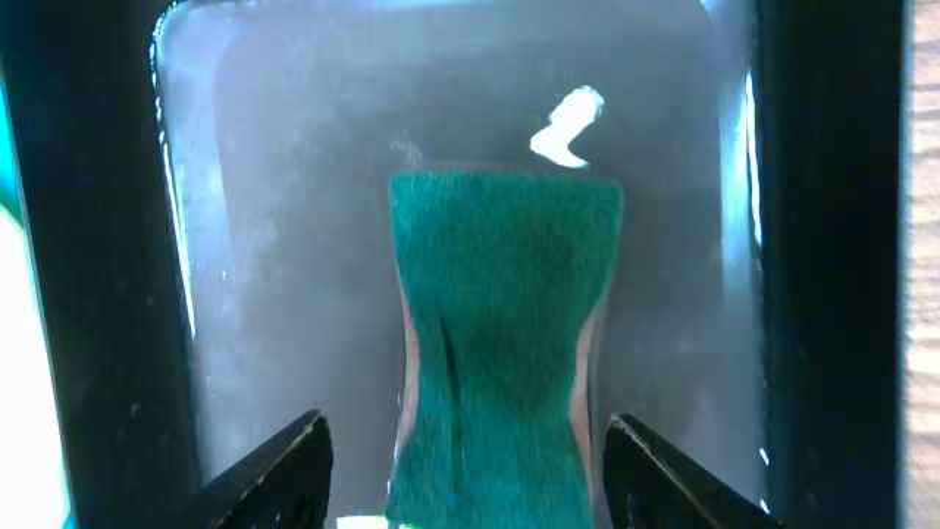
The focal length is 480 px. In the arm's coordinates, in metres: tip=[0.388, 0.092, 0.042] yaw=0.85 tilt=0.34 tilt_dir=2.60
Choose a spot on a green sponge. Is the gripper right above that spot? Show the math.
Green sponge: at (504, 235)
Where the gripper would land: (470, 398)
Offset right in the image ≈ 0.008 m
Offset up in the image ≈ 0.040 m
Image right, in the arm's axes = (cos(yaw), sin(yaw)) = (cos(0.85), sin(0.85)) = (0.660, 0.751)
Image up, in the arm's axes = (-sin(yaw), cos(yaw)) = (-0.751, 0.660)
Move = offset right × image right + offset up × image up = 0.008 × (0.660, 0.751) + 0.040 × (-0.751, 0.660) = (-0.025, 0.032) m
Goal = tip + move = (0.388, 0.092) + (-0.025, 0.032) = (0.363, 0.124) m
Length of the move = √((-0.025)² + 0.032²) = 0.041 m
Lined up (within 0.02 m)? 0.041 ≥ 0.02, so no
